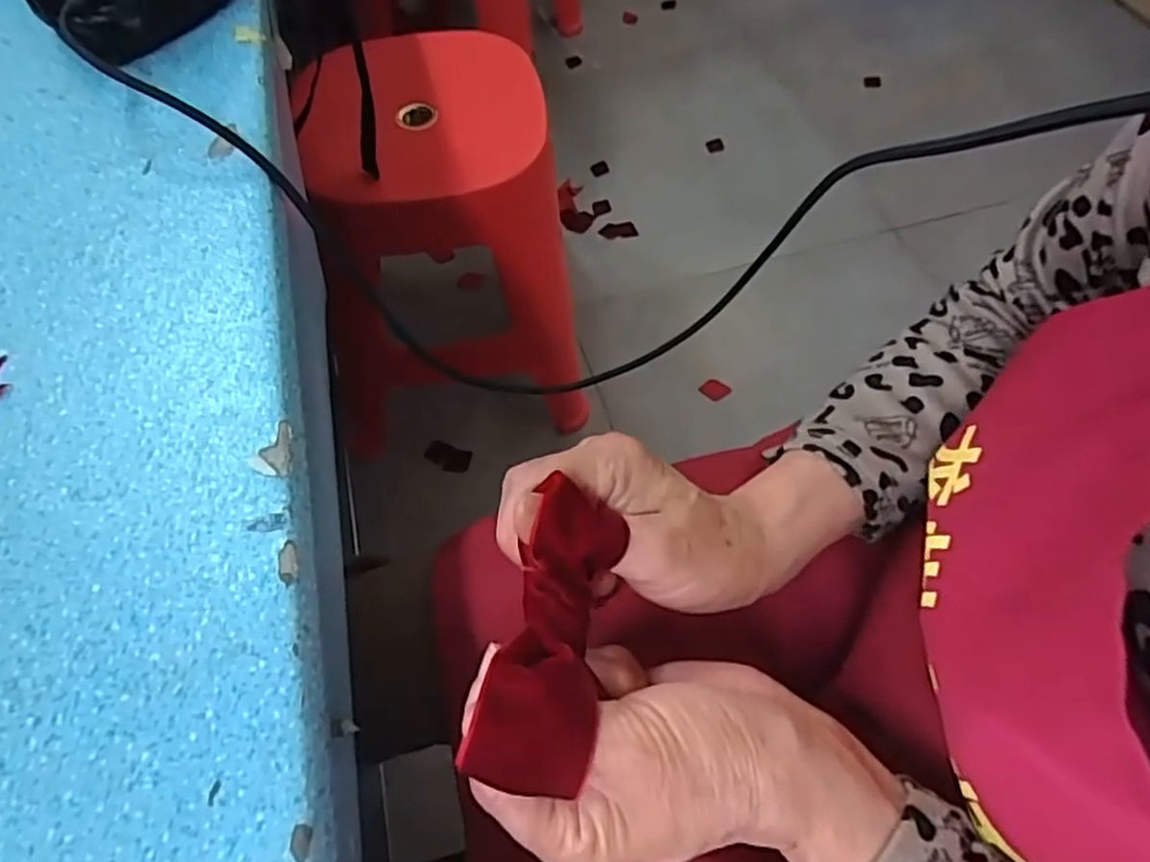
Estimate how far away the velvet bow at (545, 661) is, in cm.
23.6
